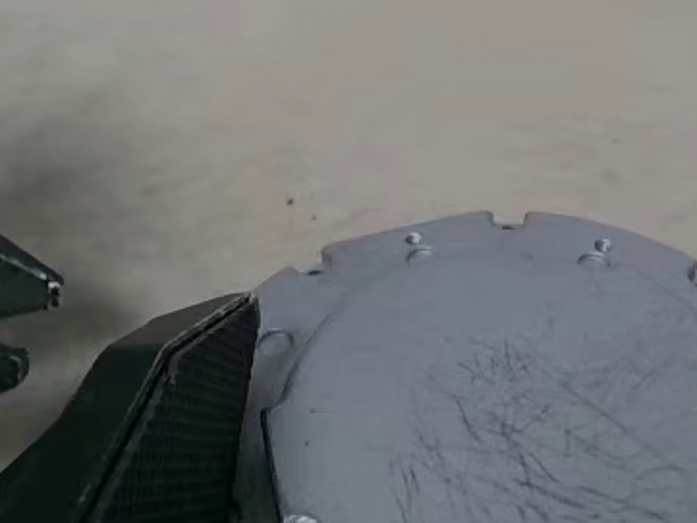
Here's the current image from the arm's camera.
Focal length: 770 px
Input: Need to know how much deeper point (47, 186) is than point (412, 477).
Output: about 107 millimeters
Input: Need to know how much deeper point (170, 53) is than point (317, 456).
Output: about 142 millimeters
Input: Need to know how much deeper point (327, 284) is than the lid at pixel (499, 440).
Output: about 28 millimeters
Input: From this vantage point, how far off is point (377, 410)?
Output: about 89 millimeters
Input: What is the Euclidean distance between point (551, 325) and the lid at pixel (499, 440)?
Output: about 18 millimeters
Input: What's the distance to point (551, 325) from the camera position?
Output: about 94 millimeters
